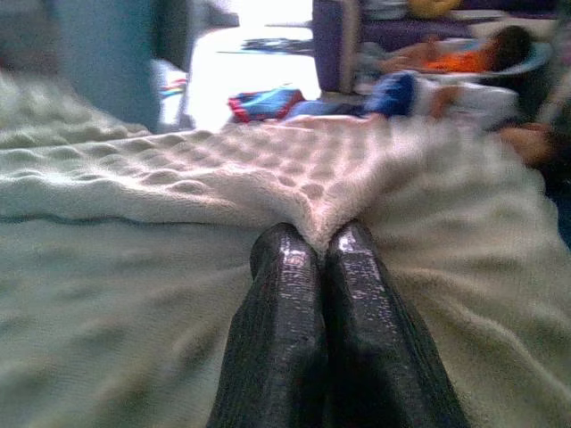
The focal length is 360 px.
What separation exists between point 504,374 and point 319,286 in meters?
0.044

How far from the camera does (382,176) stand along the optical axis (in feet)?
0.414

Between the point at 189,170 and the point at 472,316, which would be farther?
the point at 189,170

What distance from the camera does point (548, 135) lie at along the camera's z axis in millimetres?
876

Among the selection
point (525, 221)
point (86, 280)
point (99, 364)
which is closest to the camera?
point (99, 364)

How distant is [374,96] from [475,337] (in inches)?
40.66

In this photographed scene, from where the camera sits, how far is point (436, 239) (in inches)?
4.45

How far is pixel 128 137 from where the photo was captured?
0.598 feet

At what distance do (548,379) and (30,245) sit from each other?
14.2 centimetres

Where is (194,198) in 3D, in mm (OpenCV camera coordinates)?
(-29, -4, 116)

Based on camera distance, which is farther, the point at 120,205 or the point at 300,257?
the point at 120,205

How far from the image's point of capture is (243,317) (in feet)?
0.206

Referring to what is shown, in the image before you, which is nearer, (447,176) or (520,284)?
(520,284)

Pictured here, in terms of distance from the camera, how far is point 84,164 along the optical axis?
0.496 feet

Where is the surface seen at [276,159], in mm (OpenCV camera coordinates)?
(-5, -23, 167)

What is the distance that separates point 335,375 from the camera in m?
0.060

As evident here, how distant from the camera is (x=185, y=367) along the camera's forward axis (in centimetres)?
8.1

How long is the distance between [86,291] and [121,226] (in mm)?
24

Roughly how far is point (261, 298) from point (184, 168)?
10.3 cm

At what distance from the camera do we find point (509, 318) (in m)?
0.086

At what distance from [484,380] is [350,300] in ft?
0.126

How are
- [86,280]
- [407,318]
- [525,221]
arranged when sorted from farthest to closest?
[525,221]
[86,280]
[407,318]

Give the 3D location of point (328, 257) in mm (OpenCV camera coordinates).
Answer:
(9, 10, 79)
